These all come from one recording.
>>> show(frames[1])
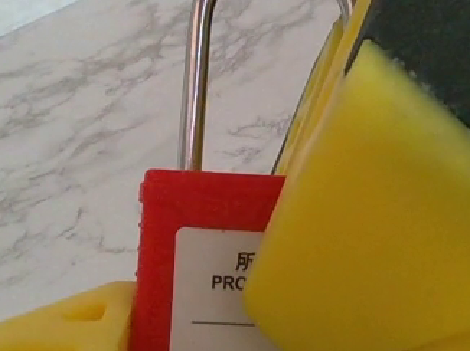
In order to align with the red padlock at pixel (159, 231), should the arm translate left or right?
left
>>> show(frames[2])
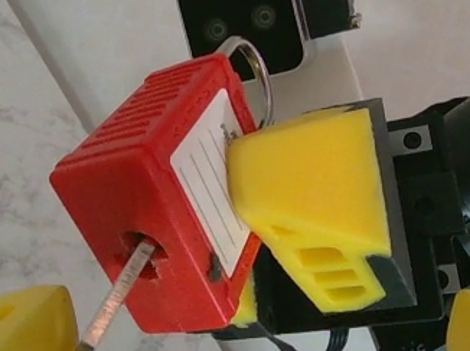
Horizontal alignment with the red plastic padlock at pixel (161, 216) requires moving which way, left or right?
left
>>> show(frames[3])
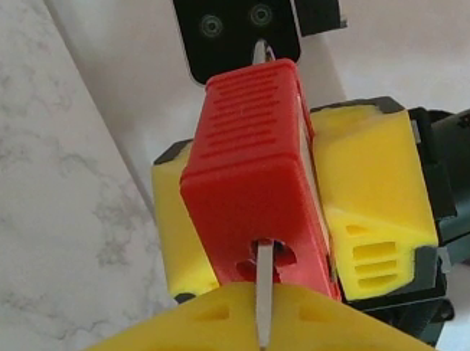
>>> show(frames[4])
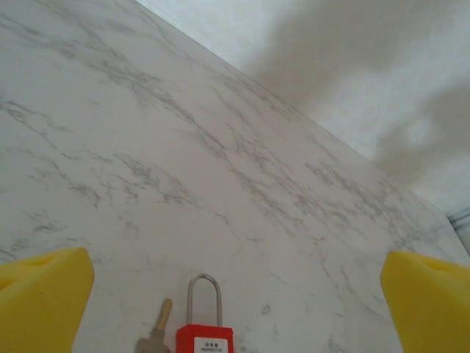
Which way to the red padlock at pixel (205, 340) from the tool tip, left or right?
left
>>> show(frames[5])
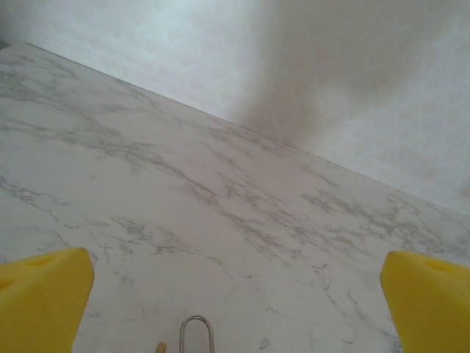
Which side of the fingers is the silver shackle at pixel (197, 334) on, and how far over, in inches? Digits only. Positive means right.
-1.4
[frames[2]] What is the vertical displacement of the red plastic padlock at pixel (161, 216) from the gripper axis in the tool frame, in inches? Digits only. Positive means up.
+0.7
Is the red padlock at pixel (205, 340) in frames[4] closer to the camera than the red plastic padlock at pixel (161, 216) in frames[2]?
No.
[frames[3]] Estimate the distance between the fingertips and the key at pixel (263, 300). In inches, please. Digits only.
0.6
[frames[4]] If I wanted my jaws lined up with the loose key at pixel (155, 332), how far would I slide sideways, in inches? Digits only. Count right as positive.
-2.3
